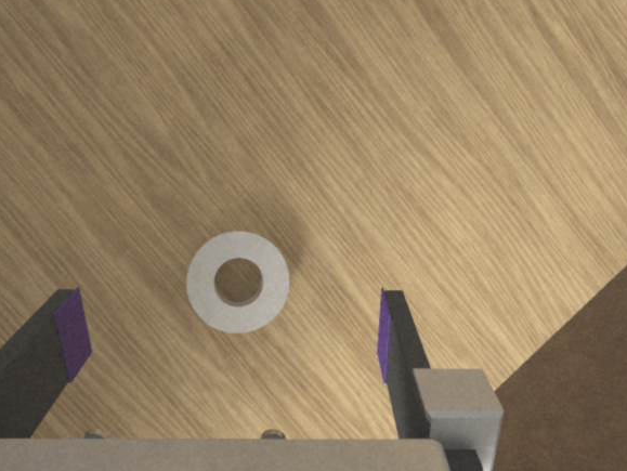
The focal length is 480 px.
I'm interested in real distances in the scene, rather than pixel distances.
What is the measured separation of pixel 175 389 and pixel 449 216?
229 mm

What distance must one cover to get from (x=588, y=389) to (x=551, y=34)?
592 mm

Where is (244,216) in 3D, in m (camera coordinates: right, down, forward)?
(-0.048, -0.013, 0.330)

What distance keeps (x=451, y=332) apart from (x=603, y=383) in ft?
1.720

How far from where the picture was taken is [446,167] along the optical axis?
14.01 inches

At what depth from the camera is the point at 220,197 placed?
12.87 inches

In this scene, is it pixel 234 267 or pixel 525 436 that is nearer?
pixel 234 267

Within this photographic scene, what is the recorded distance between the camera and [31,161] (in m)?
0.305

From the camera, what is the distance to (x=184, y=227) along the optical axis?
1.060 feet

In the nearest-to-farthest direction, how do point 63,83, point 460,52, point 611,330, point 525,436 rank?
point 63,83, point 460,52, point 525,436, point 611,330

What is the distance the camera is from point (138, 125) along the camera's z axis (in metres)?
0.316

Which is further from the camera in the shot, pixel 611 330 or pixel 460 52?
pixel 611 330

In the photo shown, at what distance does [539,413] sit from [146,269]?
701 mm

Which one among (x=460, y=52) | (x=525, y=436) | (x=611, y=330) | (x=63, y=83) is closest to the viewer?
(x=63, y=83)

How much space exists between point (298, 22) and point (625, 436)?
663mm

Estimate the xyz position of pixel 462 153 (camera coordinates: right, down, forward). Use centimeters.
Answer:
(11.1, -6.1, 35.8)

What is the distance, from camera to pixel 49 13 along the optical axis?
0.998 ft

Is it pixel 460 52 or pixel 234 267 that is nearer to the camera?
pixel 234 267

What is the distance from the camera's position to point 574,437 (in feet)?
2.261

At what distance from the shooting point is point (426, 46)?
350mm

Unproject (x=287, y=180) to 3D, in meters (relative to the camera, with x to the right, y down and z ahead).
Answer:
(-0.018, -0.039, 0.335)

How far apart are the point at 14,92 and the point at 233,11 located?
0.150 metres

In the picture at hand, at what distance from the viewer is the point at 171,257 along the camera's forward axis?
0.322 m
